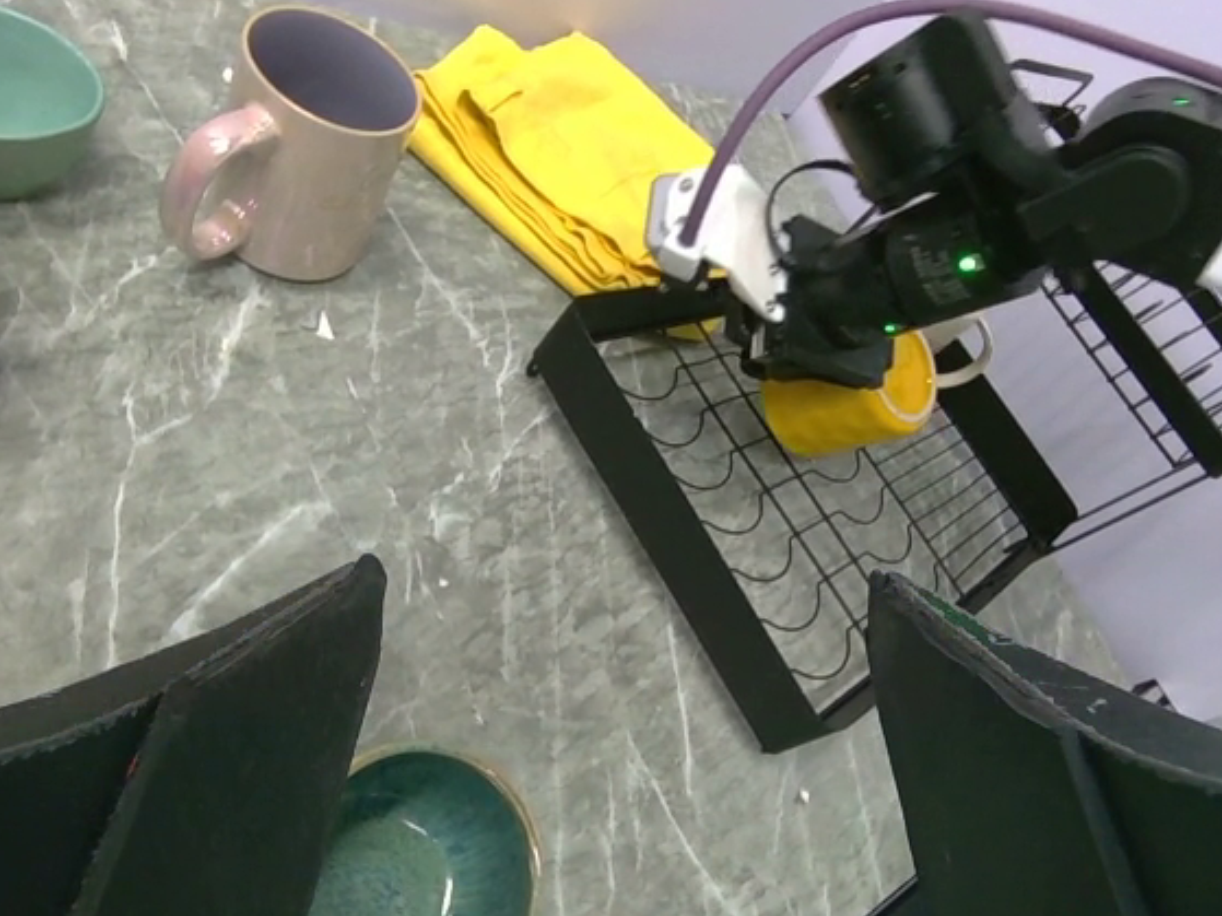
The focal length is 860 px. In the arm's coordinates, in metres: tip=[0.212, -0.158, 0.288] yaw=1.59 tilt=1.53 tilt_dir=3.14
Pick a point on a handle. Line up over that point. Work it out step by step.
Handle: at (239, 130)
Where the gripper would land: (268, 878)
Error right in the image ~ -0.115 m
Error up in the image ~ 0.283 m
Image right, in the arm's axes = (cos(yaw), sin(yaw)) = (cos(1.59), sin(1.59)) = (-0.019, 1.000)
Image up, in the arm's axes = (-sin(yaw), cos(yaw)) = (-1.000, -0.019)
Move = error right * image right + error up * image up = -0.115 * (-0.019, 1.000) + 0.283 * (-1.000, -0.019) = (-0.281, -0.120) m
Target = tip + move = (0.212, -0.158) + (-0.281, -0.120) = (-0.069, -0.278) m
Distance to move = sqrt((-0.281)**2 + (-0.120)**2) = 0.306 m
Lined up before moving (within 0.02 m)? 0.306 >= 0.02, so no
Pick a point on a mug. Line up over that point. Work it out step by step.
Mug: at (289, 171)
Where the gripper would land: (268, 878)
Error right in the image ~ -0.090 m, after correcting for the viewing angle (in raw pixels, the point is right of the landing spot)
Error up in the image ~ 0.294 m
Image right, in the arm's axes = (cos(yaw), sin(yaw)) = (cos(1.59), sin(1.59)) = (-0.019, 1.000)
Image up, in the arm's axes = (-sin(yaw), cos(yaw)) = (-1.000, -0.019)
Move = error right * image right + error up * image up = -0.090 * (-0.019, 1.000) + 0.294 * (-1.000, -0.019) = (-0.292, -0.096) m
Target = tip + move = (0.212, -0.158) + (-0.292, -0.096) = (-0.080, -0.254) m
Distance to move = sqrt((-0.292)**2 + (-0.096)**2) = 0.307 m
Lined up before moving (within 0.02 m)? 0.307 >= 0.02, so no
